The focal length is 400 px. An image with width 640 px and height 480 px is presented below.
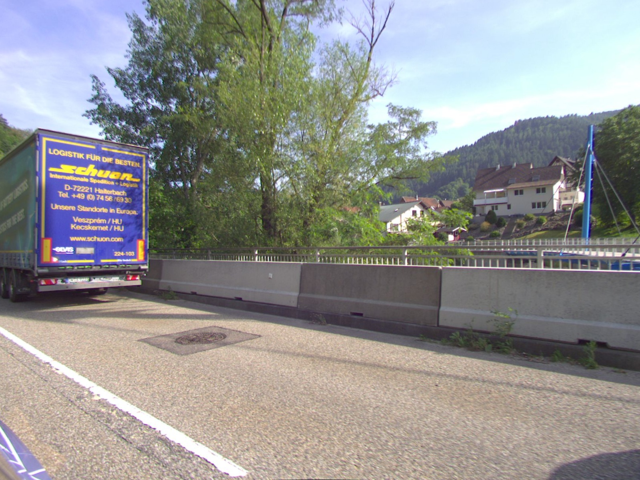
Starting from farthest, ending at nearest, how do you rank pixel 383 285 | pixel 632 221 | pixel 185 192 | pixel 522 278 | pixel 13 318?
1. pixel 632 221
2. pixel 185 192
3. pixel 13 318
4. pixel 383 285
5. pixel 522 278

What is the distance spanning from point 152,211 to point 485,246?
25.5ft

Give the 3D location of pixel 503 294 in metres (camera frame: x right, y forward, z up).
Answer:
(2.58, 5.60, -0.74)

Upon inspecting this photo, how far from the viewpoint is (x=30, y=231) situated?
362 inches

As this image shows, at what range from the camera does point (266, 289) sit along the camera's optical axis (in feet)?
28.9

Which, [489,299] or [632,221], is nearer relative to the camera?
[489,299]

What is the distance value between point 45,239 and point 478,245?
873 cm

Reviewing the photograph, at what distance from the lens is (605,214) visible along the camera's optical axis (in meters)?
60.5

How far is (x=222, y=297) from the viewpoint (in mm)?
9808

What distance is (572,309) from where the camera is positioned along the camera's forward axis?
16.5 ft

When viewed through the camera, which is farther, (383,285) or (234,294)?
(234,294)

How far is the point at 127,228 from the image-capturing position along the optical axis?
364 inches

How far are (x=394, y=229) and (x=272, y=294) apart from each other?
3.68m

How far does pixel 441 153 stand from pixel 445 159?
44 centimetres

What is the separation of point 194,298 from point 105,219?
2.99m

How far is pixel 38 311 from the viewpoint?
31.2 feet

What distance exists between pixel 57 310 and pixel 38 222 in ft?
7.35

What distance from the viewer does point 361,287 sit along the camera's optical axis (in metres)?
7.15

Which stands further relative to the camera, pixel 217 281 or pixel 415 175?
pixel 415 175

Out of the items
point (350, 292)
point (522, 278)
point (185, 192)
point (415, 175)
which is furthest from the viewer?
point (415, 175)

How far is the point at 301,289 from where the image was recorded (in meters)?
8.08

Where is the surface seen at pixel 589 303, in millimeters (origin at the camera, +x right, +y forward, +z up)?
(3349, 4953, -767)

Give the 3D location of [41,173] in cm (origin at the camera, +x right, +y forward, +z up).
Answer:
(-610, 875, 140)
